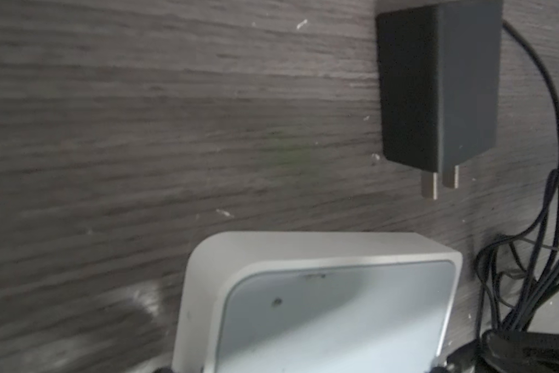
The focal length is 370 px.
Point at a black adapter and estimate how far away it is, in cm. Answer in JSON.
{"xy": [439, 43], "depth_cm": 10.9}
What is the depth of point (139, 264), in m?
0.098
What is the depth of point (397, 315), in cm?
12.4
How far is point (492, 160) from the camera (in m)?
0.184
